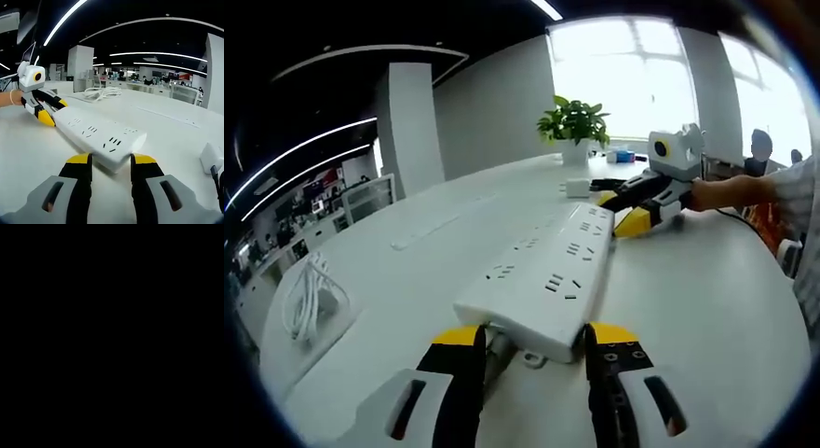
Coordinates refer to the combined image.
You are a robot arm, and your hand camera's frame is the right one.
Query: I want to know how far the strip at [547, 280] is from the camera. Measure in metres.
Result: 0.124 m.
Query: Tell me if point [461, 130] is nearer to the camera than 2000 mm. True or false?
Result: False.
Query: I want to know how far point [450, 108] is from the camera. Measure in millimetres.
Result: 2649 mm.
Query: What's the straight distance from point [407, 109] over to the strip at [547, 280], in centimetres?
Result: 302.9 cm.
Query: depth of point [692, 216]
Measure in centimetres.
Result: 26.6 cm.
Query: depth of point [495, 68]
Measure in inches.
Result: 80.6 in.
